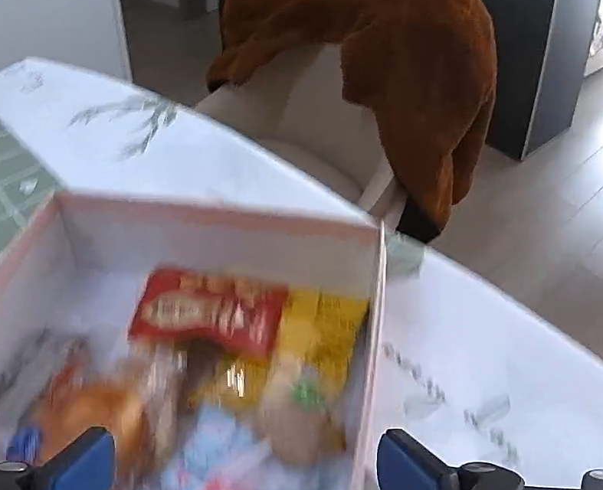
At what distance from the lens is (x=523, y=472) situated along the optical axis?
252mm

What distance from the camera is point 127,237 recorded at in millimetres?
323

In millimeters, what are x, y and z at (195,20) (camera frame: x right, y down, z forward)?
(-543, -1226, 2890)

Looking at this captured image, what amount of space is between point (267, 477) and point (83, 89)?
46.9 centimetres

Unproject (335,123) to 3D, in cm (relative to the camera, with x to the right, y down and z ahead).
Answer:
(5.9, -20.4, 94.5)

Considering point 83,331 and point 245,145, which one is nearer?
point 83,331

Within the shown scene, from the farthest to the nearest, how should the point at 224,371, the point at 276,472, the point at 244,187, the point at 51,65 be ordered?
the point at 51,65 → the point at 244,187 → the point at 224,371 → the point at 276,472

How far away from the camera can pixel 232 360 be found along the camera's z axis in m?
0.269

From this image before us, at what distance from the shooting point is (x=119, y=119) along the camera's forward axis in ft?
1.655

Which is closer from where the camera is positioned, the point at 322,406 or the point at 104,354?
the point at 322,406

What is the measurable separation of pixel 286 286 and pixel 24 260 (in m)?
0.145

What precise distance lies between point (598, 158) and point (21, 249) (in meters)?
2.167

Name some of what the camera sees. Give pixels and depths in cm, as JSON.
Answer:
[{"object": "open pink box", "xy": [214, 227], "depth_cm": 30.9}, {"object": "wrapped round cake", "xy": [91, 411], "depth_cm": 22.3}, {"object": "brown throw", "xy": [375, 17], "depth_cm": 82.5}, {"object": "yellow packet", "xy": [325, 334], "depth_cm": 28.7}, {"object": "biscuit packet", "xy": [298, 419], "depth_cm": 24.6}]

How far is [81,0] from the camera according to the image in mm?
1250

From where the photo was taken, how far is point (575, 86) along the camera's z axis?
1964 mm

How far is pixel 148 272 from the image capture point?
1.106 ft

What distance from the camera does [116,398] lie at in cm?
22.9

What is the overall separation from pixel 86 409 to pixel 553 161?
6.662ft
